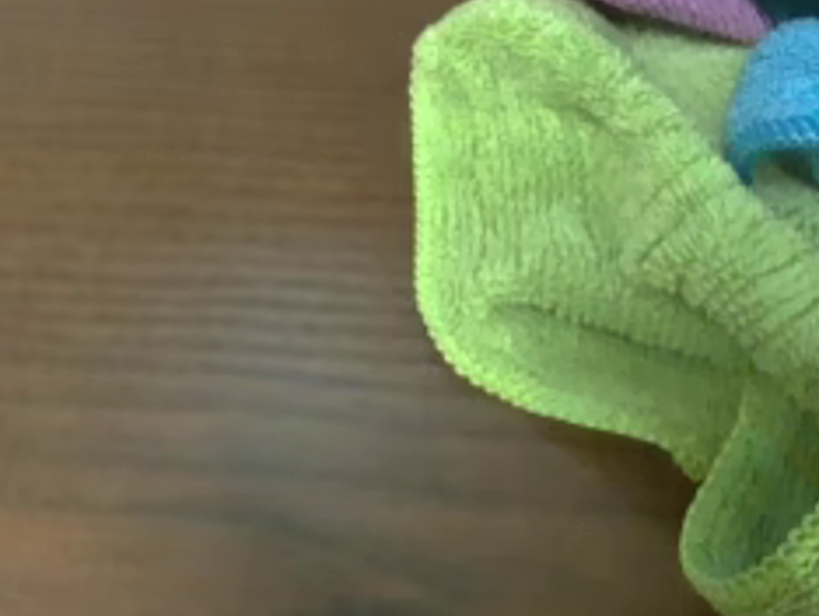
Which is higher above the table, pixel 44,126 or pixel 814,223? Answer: pixel 814,223
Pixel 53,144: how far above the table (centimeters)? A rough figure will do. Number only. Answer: 0
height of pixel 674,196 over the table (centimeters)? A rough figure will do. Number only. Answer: 4
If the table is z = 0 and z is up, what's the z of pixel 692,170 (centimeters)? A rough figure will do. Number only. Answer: 4
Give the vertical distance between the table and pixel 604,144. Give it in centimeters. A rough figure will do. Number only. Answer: 3
